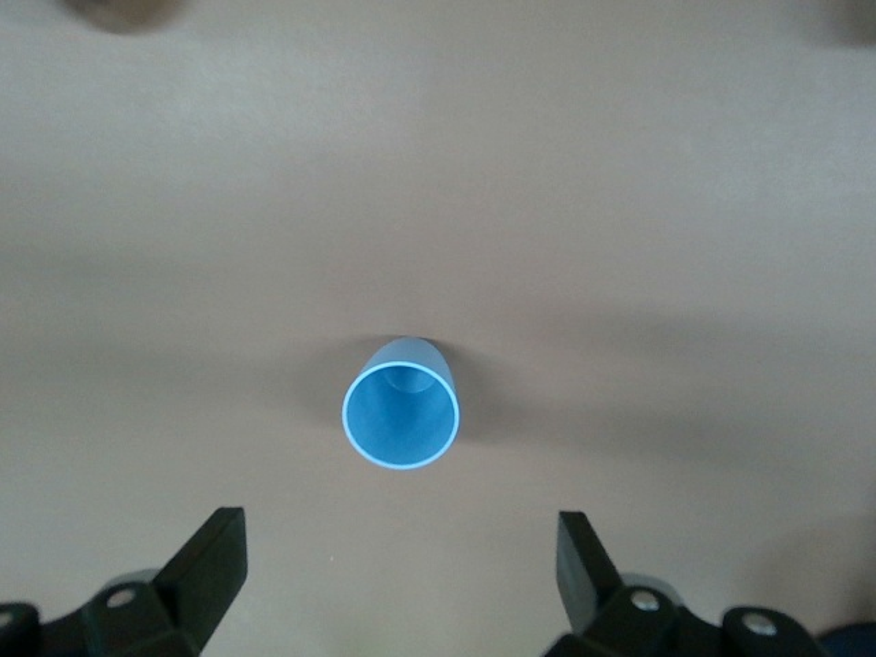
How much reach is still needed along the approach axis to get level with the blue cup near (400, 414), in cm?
That'd be 26.0 cm.
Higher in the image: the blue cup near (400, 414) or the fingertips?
In the image, the blue cup near (400, 414) appears higher than the fingertips.
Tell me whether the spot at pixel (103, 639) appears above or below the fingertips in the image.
In the image, the spot at pixel (103, 639) is below the fingertips.
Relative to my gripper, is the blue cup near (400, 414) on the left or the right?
Left.
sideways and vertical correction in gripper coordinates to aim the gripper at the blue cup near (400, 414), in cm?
Shift 2.0 cm to the left and 3.7 cm down.
